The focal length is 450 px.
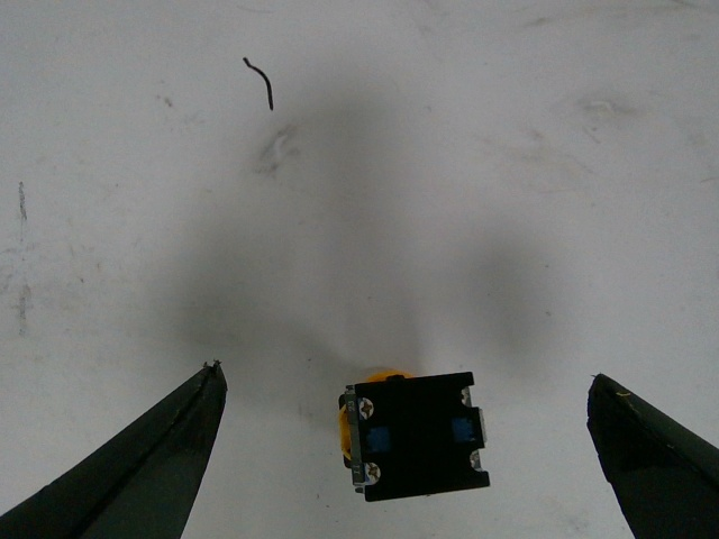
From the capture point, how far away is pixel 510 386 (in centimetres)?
19.2

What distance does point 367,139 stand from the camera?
0.220 m

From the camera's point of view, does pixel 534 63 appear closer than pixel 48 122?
No

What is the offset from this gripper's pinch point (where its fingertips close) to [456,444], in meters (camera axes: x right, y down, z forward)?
(0.016, 0.023, 0.016)

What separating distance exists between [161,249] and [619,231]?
0.215 m

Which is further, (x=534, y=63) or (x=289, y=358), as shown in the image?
(x=534, y=63)

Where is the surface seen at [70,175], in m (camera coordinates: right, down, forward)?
(-0.136, -0.047, 0.207)

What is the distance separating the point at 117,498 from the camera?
0.211 feet

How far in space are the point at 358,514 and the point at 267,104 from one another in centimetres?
19.1

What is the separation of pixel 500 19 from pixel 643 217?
0.130m

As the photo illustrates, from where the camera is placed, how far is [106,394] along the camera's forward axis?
0.602 ft

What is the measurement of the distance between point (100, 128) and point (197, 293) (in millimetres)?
97

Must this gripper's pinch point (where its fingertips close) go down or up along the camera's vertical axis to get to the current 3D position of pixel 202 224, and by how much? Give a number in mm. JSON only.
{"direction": "up", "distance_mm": 45}

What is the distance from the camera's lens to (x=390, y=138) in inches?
8.68

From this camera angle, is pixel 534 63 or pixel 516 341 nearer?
pixel 516 341

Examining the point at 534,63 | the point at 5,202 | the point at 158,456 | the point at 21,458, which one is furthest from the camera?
the point at 534,63

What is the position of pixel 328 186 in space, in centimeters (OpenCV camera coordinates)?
(-1.5, -4.2, 21.2)

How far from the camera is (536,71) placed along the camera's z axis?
23.6cm

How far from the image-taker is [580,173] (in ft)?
0.724

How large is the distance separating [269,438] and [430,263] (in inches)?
4.04

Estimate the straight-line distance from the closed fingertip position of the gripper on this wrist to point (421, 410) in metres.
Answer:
0.024

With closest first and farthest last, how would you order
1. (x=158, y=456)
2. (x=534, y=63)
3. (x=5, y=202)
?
(x=158, y=456) → (x=5, y=202) → (x=534, y=63)

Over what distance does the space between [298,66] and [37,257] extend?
153mm

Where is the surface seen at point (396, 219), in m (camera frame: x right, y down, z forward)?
(0.017, -0.026, 0.210)

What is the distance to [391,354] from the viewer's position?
19.3cm

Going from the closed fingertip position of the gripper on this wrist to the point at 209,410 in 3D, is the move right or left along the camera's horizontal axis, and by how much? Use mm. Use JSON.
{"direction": "left", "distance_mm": 40}

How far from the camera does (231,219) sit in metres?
0.206
